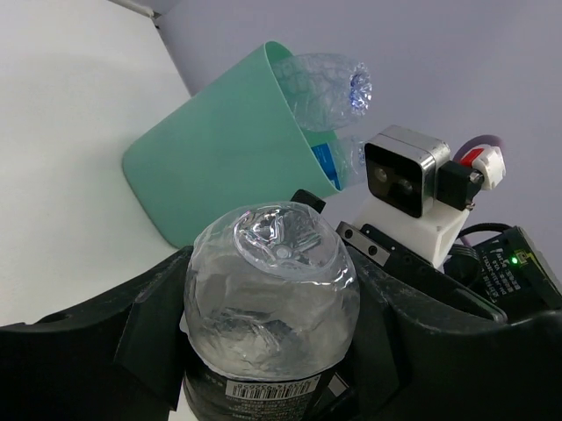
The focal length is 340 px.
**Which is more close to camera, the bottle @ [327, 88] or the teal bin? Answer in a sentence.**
Pretty sure it's the bottle.

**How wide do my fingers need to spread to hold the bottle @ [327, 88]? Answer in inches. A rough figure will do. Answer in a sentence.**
That'd be about 4 inches.

